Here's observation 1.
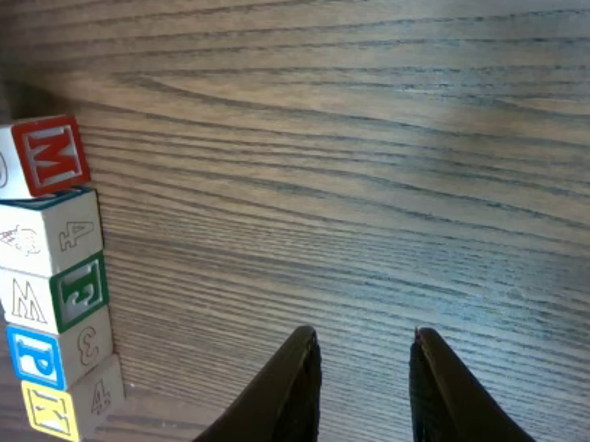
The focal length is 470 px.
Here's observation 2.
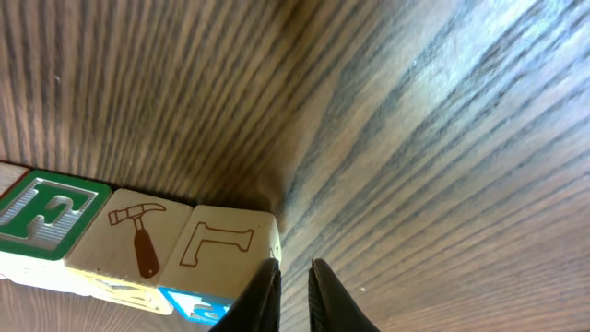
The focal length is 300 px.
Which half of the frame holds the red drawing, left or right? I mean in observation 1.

Left

